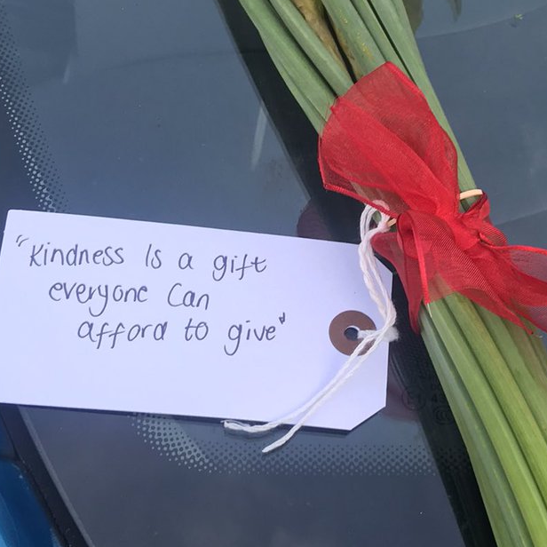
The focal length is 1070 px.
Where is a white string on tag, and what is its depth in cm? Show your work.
Position in the image: (361, 337)
Edge pixels: (271, 451), (387, 218)
Span in pixels = sqrt((387 - 271)^2 + (451 - 218)^2) = 260 px
Physical span: about 7.9 cm
Depth = focal length * physical span / span in pixels = 1070 * 7.9 / 260 = 32.5 cm
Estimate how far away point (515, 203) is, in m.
0.350
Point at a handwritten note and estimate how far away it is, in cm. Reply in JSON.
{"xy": [176, 320], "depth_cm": 33.4}
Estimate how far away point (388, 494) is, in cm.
31.4
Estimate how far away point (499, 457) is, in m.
0.293
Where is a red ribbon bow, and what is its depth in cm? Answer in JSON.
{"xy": [468, 243], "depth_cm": 30.3}
